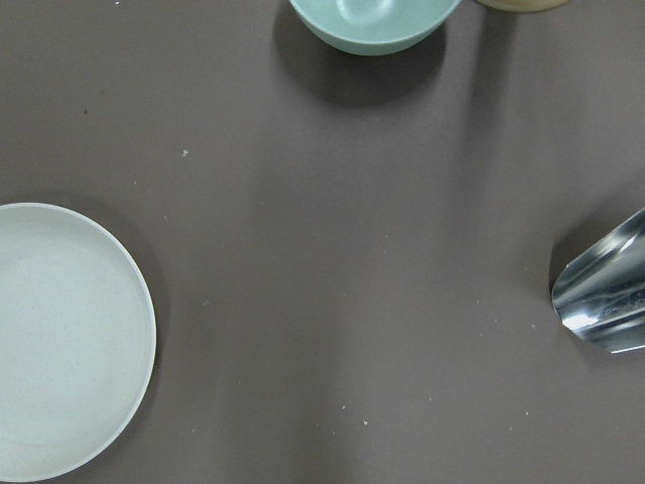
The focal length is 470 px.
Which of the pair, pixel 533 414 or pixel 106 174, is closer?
pixel 533 414

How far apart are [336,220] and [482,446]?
0.20 meters

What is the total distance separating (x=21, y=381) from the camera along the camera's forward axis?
0.35 metres

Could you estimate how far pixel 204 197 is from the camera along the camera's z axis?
0.36 m

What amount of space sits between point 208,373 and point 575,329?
272mm

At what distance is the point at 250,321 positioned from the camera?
35.3 cm

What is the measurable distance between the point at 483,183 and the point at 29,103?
0.36 meters

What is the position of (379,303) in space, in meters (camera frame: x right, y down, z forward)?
(0.043, 0.047, 0.350)

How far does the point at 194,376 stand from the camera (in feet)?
1.15

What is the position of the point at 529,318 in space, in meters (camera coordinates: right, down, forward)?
(0.153, 0.058, 0.344)

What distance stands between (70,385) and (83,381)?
1.0 centimetres

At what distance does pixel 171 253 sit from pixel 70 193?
0.10 meters

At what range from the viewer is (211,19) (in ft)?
1.22

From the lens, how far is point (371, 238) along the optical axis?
0.35 m

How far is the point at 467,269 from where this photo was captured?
0.35 metres

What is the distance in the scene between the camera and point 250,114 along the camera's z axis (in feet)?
1.20

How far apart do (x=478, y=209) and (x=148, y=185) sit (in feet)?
0.84

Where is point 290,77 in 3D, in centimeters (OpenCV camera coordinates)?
(-2.5, -12.8, 36.6)

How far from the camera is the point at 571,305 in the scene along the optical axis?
1.080ft
